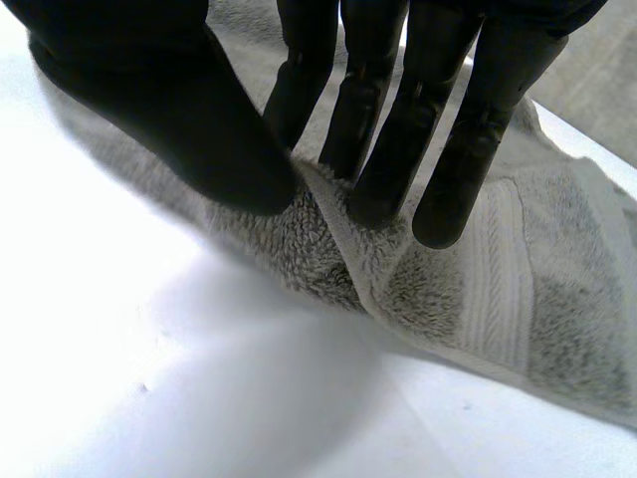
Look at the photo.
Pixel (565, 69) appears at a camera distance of 545 millimeters.
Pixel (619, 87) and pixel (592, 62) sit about 49 millimeters from each other.
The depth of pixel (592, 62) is 520 millimeters.
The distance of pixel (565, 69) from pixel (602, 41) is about 49 millimeters.
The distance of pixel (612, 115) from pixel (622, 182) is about 127 millimeters.
